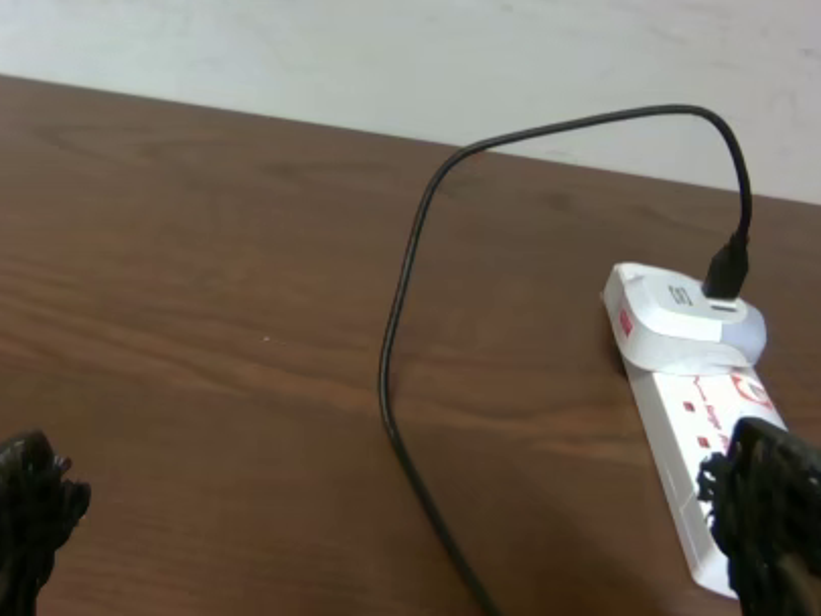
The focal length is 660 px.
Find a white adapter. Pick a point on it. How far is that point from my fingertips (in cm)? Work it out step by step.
Where the fingertips would meet: at (375, 489), depth: about 9.5 cm
White adapter: at (692, 339), depth: about 32.9 cm
Forward = object depth - fingertip depth = 32.9 - 9.5 = 23.4 cm
Right of the fingertips: about 15.8 cm
Down from the fingertips: about 1.1 cm
Straight-line distance = sqrt(forward^2 + right^2 + down^2) = sqrt(23.4^2 + 15.8^2 + 1.1^2) = 28.3 cm
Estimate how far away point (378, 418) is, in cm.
31.7
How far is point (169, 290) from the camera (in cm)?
38.1
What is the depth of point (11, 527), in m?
0.077
